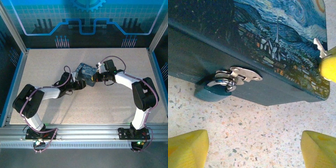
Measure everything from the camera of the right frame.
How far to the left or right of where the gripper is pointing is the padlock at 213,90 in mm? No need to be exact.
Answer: 33 mm left
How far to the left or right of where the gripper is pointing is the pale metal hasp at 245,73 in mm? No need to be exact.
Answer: 6 mm left
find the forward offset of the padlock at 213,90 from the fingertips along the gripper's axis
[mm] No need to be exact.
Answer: 33 mm
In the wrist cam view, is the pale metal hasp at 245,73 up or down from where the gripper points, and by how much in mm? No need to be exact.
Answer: 37 mm up
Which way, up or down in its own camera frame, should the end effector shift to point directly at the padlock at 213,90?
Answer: up
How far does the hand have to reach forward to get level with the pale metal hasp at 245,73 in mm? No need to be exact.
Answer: 17 mm
